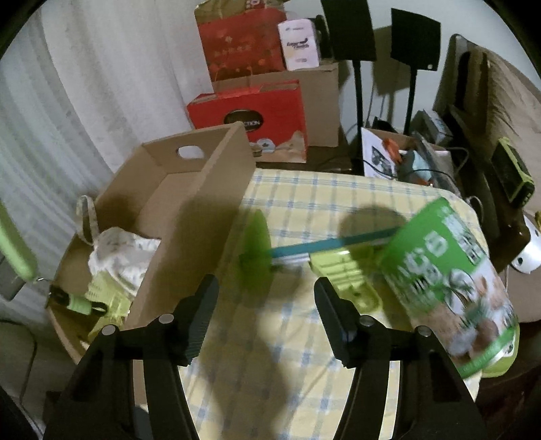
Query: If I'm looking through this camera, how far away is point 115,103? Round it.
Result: 28 cm.
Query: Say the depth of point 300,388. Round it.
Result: 15 cm.
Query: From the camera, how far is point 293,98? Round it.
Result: 43 cm.
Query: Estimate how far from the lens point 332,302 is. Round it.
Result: 9 cm.
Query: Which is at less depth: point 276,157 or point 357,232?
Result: Point 357,232.
